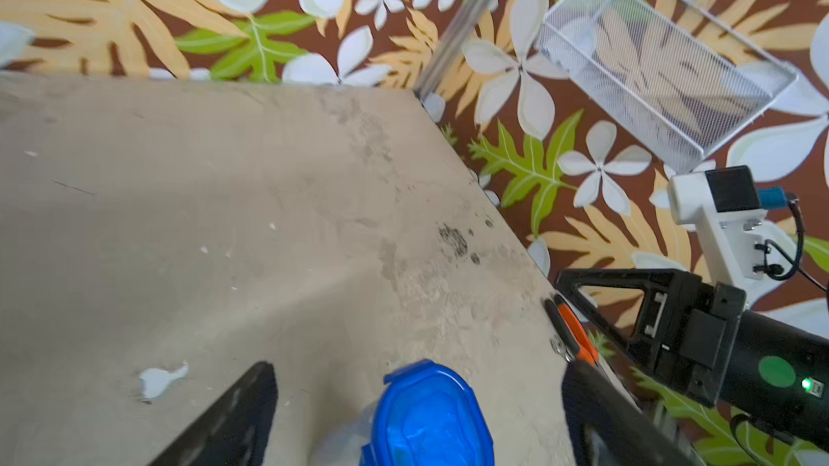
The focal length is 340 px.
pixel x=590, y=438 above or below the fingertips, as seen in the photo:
Below.
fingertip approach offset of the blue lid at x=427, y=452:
0.052 m.
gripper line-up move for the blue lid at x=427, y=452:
Right by 0.002 m / down by 0.134 m.
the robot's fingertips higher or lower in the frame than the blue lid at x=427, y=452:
Higher.
